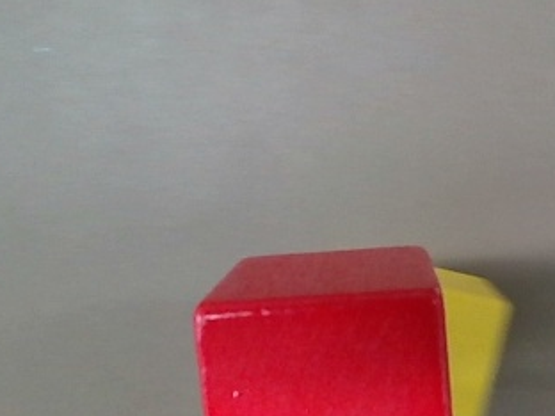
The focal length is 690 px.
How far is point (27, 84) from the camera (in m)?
0.288
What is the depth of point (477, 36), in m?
0.292
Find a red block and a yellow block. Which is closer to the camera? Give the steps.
Red block: at (324, 388), depth ≈ 13.1 cm
Yellow block: at (475, 349), depth ≈ 25.6 cm
Comparison: 13.1 < 25.6
Answer: red block
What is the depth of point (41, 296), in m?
0.297
